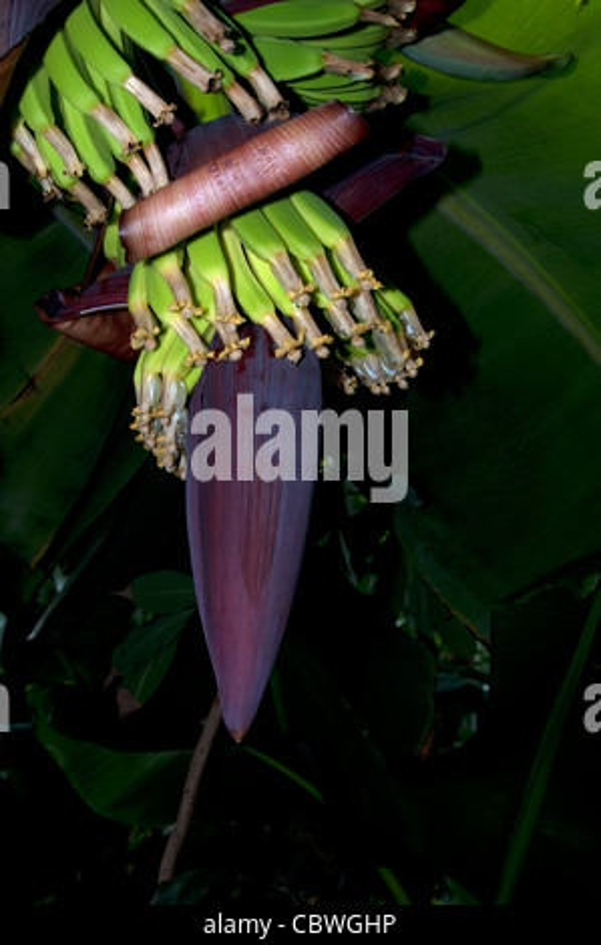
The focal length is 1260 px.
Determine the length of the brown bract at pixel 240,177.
0.178 m
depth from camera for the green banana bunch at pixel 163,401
0.945 m
